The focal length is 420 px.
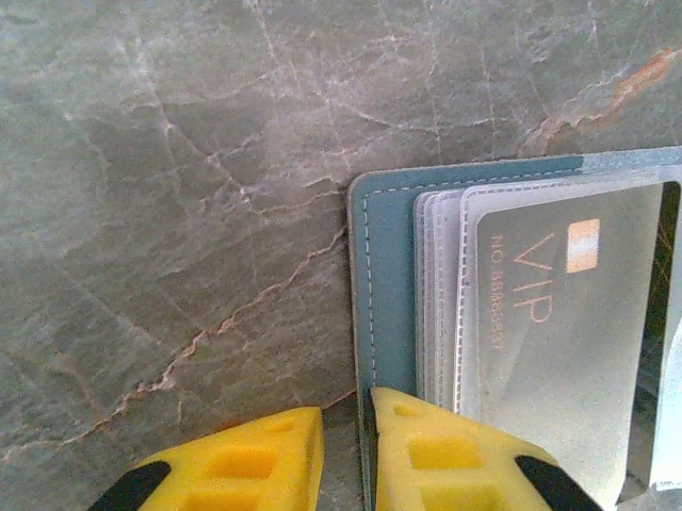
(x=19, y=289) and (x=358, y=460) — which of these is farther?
(x=358, y=460)

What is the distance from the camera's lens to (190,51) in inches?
2.80

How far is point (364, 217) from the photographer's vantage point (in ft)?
0.276

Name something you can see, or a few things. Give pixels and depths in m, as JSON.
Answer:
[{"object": "grey credit card marked VIP", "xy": [565, 319], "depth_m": 0.099}]

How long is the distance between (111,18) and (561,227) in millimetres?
98

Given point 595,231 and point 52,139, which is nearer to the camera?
point 52,139

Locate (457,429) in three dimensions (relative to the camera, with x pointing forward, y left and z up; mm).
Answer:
(72, -21, -30)

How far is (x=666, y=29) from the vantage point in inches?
4.14

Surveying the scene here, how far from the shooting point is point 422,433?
0.071 m

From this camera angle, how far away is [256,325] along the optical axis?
0.084 m

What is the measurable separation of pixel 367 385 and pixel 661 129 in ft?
0.340

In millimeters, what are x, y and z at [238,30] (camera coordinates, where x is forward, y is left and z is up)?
(73, 17, 40)

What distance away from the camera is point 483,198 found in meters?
0.085

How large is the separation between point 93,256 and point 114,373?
0.022 m

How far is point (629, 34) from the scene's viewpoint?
0.102m

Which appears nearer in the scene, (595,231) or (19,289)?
(19,289)

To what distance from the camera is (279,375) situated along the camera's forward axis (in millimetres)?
88

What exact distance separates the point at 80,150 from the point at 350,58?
0.051 metres
